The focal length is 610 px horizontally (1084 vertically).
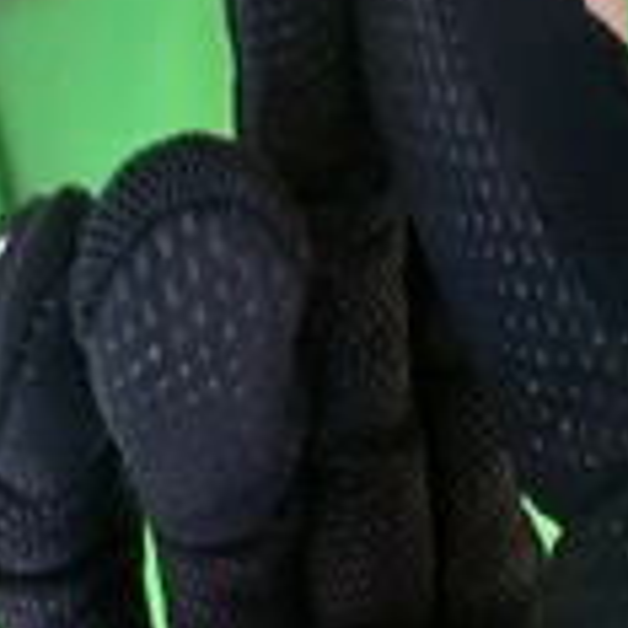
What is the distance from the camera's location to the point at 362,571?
0.098 metres

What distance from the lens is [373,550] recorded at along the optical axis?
3.87 inches

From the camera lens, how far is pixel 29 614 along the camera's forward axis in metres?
0.101

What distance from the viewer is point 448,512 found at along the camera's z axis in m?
0.107
